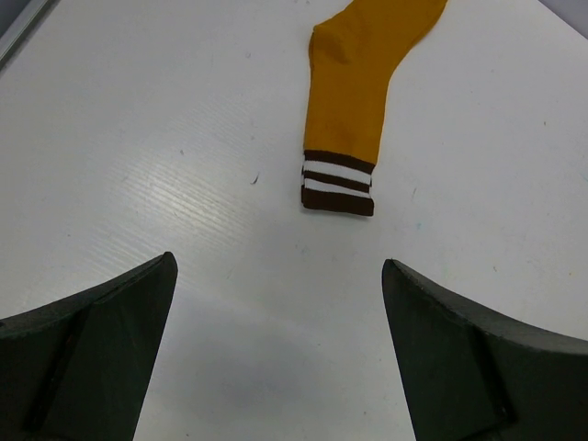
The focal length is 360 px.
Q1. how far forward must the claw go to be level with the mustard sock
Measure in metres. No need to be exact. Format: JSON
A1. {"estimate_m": 0.29}

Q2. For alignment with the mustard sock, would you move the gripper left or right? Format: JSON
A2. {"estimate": "right"}

